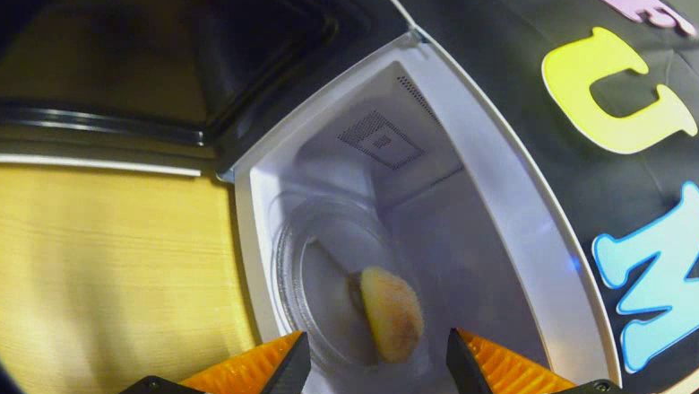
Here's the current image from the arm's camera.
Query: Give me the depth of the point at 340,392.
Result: 6.9 in
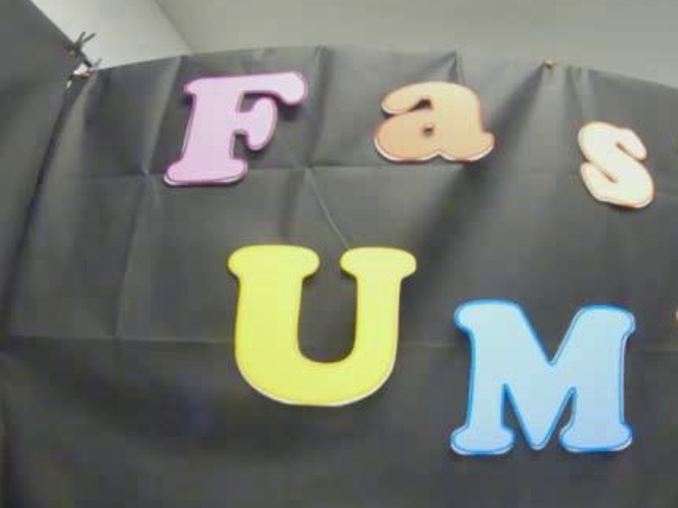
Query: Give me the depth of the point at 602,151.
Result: 44.3 in
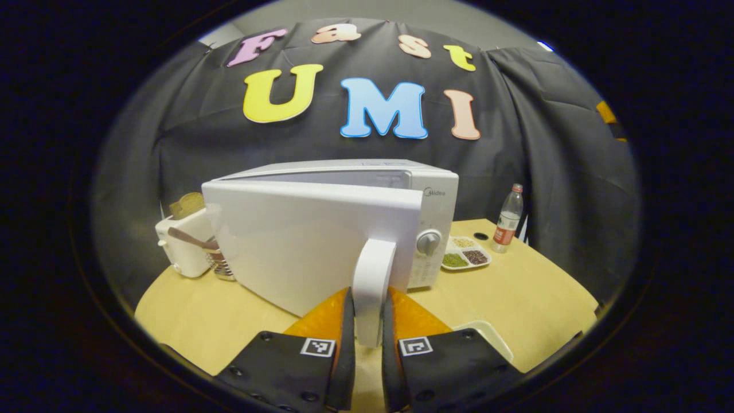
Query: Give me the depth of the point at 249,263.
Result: 9.0 in
